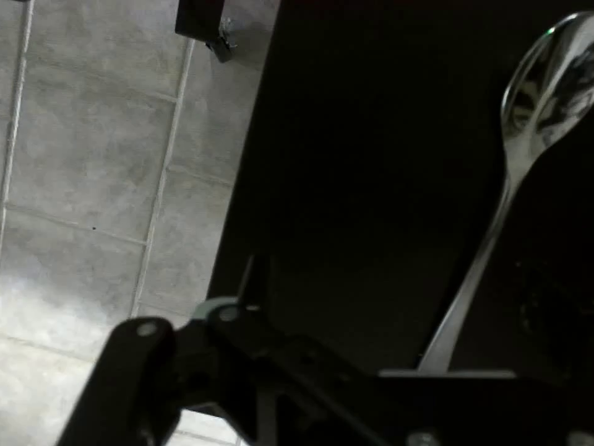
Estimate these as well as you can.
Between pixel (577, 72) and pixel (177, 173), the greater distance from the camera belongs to pixel (177, 173).
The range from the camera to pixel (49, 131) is 920 millimetres.
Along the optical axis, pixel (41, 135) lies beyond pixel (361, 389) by 841 millimetres.
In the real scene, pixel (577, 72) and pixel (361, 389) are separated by 147 millimetres, point to point.
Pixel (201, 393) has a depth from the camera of 115 millimetres.
